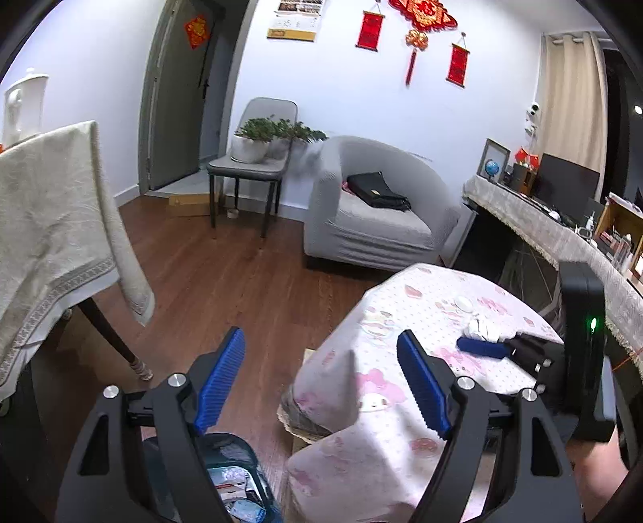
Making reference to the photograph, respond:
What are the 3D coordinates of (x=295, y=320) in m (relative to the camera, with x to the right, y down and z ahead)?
(-0.096, 0.214, 0.959)

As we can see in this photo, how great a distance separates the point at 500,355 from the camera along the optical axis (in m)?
0.173

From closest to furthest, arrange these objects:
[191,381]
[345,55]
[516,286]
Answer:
1. [191,381]
2. [345,55]
3. [516,286]

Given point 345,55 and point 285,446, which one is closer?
point 285,446

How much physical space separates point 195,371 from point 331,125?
1.615 meters

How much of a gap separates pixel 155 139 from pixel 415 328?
7.700 ft

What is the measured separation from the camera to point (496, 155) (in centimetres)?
132.5

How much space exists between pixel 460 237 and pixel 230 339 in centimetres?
171.3

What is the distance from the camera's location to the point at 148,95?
127.4 centimetres

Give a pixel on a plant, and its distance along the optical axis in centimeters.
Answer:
[252, 146], 115.8 centimeters

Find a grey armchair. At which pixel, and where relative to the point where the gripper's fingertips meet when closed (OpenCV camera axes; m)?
(378, 217), offset (0.262, -0.254, 0.945)

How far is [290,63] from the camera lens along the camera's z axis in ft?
3.841

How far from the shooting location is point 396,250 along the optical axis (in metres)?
1.134

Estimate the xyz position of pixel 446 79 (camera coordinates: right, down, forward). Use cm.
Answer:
(83.4, -123.5, 111.8)

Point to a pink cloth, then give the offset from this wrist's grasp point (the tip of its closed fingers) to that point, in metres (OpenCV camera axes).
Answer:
[402, 322], offset (0.103, 0.035, 0.162)

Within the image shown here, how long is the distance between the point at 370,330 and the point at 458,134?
168.6cm

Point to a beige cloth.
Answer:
(48, 225)

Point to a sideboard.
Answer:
(563,241)

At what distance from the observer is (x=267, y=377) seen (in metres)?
0.726

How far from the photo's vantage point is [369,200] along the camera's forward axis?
1.187m

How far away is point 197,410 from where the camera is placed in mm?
65

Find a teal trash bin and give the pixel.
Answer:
[237,483]

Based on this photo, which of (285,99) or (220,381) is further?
(285,99)
